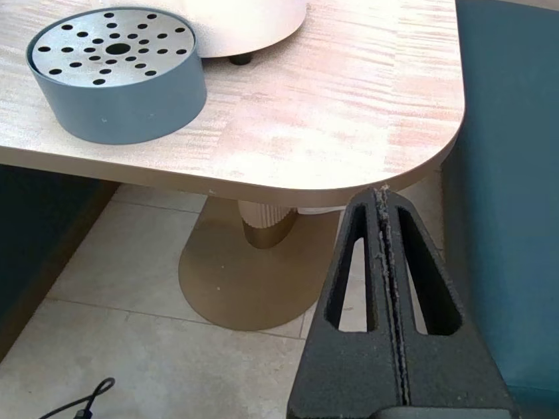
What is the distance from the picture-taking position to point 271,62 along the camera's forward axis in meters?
0.423

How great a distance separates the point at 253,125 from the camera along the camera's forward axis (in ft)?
1.180

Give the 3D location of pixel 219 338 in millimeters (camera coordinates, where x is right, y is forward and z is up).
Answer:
(-139, 1022, -304)

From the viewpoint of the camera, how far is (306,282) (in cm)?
110.8

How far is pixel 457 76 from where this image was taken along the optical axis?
40.6cm

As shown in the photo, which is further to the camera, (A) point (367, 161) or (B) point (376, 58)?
(B) point (376, 58)

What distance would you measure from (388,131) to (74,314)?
0.974 m

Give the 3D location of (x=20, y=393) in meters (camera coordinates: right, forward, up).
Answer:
(-0.541, 0.963, -0.389)

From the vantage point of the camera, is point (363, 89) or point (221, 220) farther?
point (221, 220)

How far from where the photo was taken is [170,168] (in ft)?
1.082

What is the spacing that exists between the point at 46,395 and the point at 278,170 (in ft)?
2.969

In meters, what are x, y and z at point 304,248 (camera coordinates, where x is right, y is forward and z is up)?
(0.069, 1.175, -0.107)

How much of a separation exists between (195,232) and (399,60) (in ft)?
2.974

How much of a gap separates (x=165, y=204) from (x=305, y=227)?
1.346 feet

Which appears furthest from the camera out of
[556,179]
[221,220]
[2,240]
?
[221,220]

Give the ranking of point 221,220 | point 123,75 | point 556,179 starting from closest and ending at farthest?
point 123,75, point 556,179, point 221,220

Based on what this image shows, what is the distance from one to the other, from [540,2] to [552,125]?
62.0 centimetres

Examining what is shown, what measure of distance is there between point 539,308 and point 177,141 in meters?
0.530

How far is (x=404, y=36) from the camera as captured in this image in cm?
45.8

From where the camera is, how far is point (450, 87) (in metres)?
0.391

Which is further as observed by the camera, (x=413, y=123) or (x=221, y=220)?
(x=221, y=220)

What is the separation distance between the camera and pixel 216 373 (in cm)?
96.7

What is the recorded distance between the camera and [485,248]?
651 millimetres
